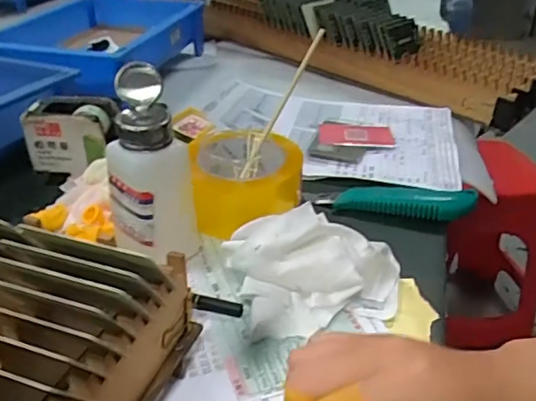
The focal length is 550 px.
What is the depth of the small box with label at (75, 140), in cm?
53.8
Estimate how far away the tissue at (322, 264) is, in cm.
40.4
